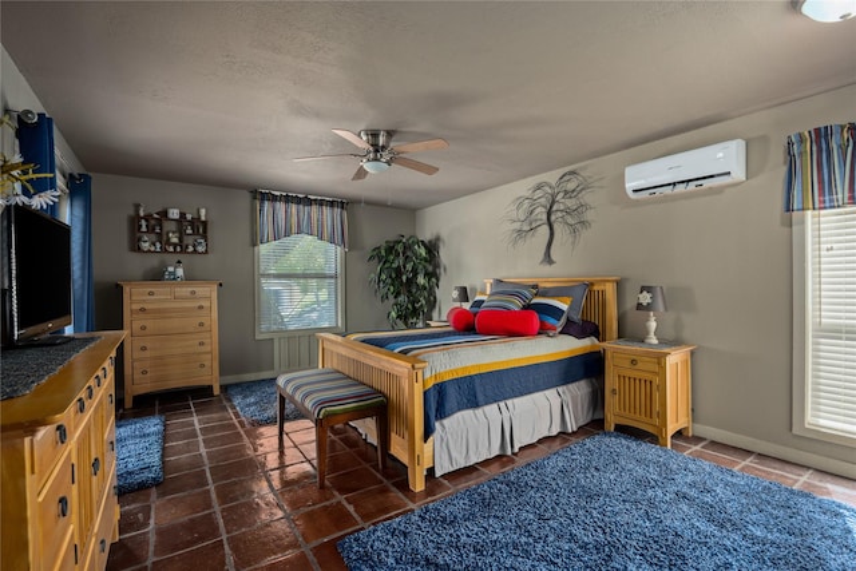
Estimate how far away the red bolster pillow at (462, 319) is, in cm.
380.5
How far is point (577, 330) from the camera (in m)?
3.559
